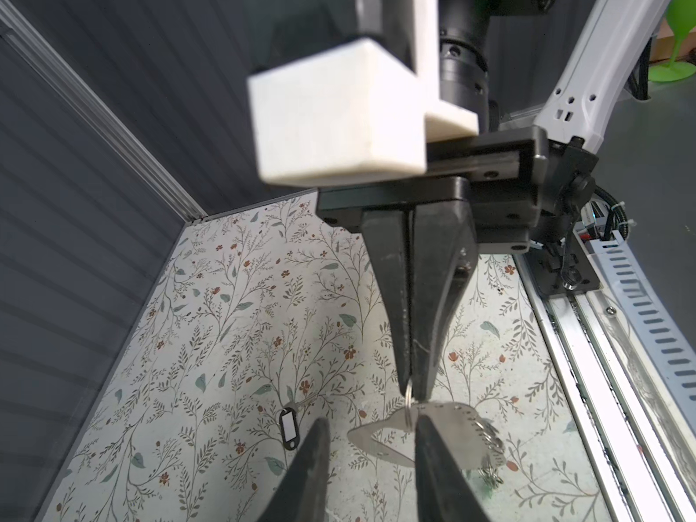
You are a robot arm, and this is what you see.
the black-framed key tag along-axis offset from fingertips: 20 centimeters
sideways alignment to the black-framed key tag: left: 10 centimeters
